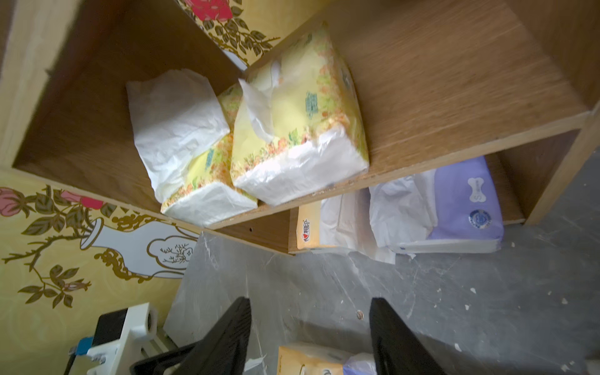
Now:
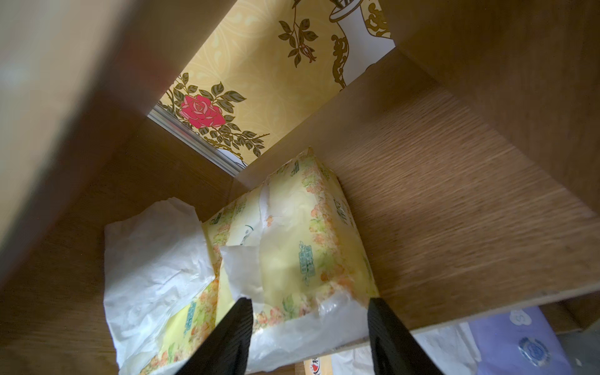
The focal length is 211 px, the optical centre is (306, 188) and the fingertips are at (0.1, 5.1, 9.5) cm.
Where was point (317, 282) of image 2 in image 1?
[319, 117]
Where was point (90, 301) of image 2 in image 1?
[122, 143]
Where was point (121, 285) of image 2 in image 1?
[148, 133]
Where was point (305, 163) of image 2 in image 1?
[318, 33]
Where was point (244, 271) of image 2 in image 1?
[258, 104]
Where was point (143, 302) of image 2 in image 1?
[168, 148]
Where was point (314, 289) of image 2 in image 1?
[315, 123]
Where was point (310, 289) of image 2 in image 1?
[312, 122]
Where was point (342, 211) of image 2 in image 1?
[347, 81]
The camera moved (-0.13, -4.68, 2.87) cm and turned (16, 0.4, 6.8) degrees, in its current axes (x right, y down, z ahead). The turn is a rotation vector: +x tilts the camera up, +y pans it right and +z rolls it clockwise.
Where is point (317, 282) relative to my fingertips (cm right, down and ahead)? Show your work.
In image 1: (319, 117)
Lens distortion: small, but non-square pixels can throw off triangulation
Depth ≈ 10.3 cm
Right of the camera ≈ 0.6 cm
Down from the camera ≈ 4.3 cm
From the fingertips = (right, down, depth) - fingertips = (0.6, 4.3, 10.3) - (0.1, 5.1, 9.5) = (0.5, -0.8, 0.8) cm
Would the fingertips close on that exact spot? maybe
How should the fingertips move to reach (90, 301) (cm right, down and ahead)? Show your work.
In image 1: (122, 143)
Lens distortion: small, but non-square pixels can throw off triangulation
Depth ≈ 16.8 cm
Right of the camera ≈ -17.3 cm
Down from the camera ≈ 8.4 cm
From the fingertips = (right, down, depth) - fingertips = (-17.3, 8.4, 16.8) - (0.1, 5.1, 9.5) = (-17.4, 3.3, 7.3) cm
Would the fingertips close on that exact spot? no
